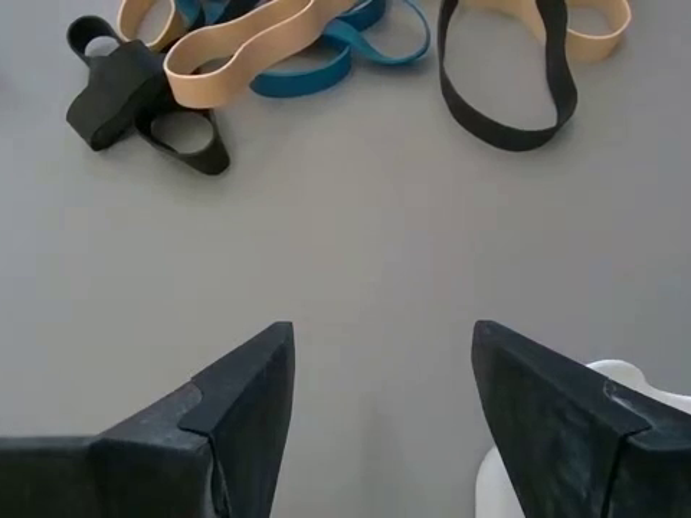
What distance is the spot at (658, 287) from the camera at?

19.5 centimetres

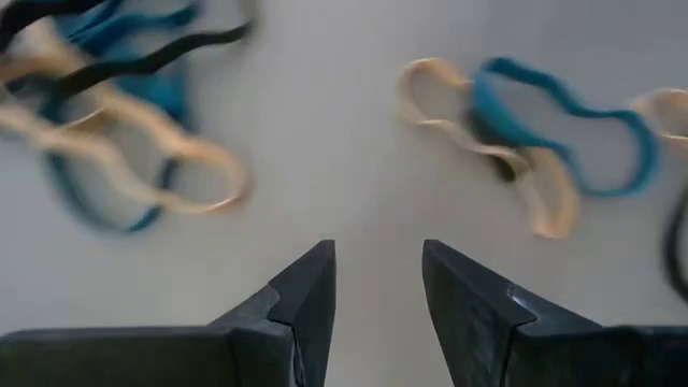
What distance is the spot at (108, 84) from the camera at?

21.1 centimetres

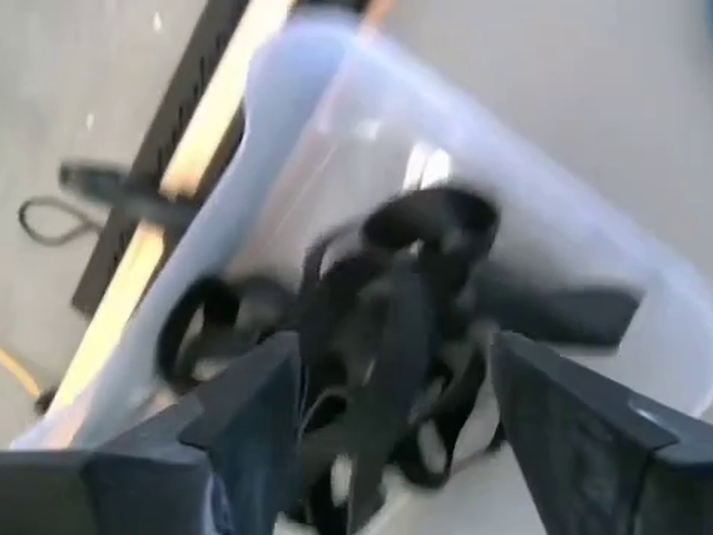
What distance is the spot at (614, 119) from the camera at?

17.6 centimetres

